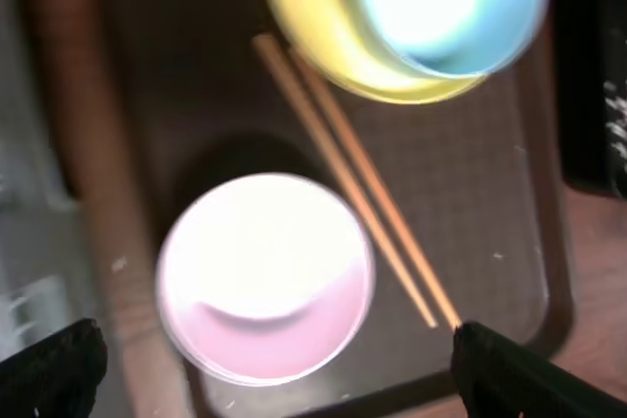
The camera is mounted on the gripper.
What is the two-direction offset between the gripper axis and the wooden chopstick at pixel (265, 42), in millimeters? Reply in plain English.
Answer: Aligning the claw with the wooden chopstick at pixel (265, 42) in the gripper frame takes 6 millimeters left and 62 millimeters up.
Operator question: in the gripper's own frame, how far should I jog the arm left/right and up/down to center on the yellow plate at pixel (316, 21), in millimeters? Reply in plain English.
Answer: To center the yellow plate at pixel (316, 21) on the tool axis, the gripper moves 28 millimeters right and 74 millimeters up.
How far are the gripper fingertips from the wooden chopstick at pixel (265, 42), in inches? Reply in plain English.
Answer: The wooden chopstick at pixel (265, 42) lies roughly 8.4 inches from the fingertips.
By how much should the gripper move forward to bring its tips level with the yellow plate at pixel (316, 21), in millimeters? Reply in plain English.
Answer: Projected onto the approach axis, the distance from the fingertips to the yellow plate at pixel (316, 21) comes to 208 millimeters.
